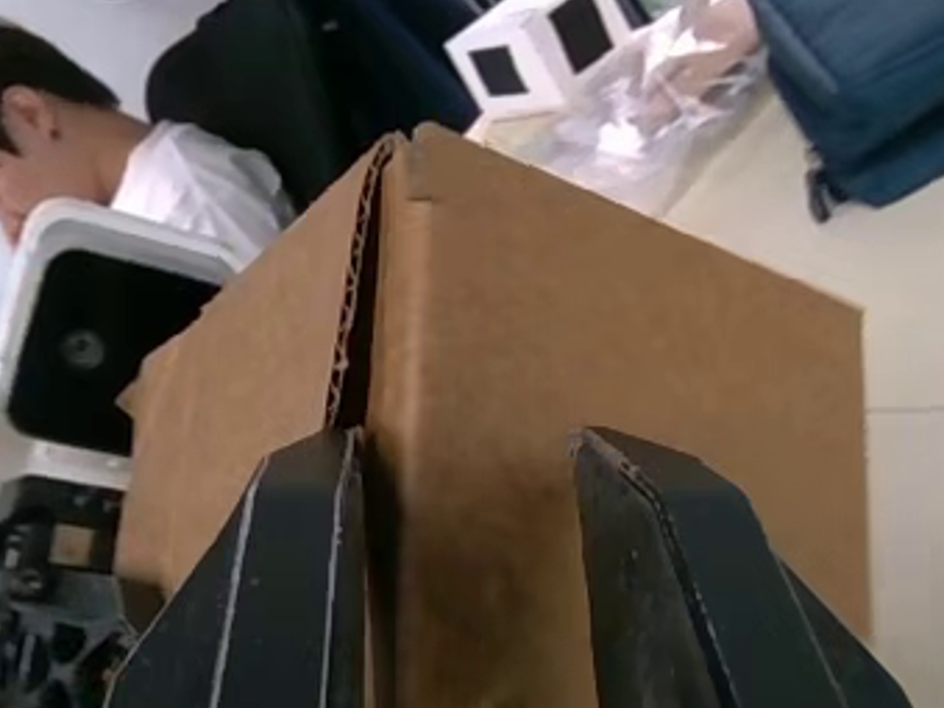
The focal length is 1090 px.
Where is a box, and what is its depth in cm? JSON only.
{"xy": [522, 57], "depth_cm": 75.1}
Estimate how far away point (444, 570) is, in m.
0.10
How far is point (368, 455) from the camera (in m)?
0.10
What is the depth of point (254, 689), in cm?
6.4
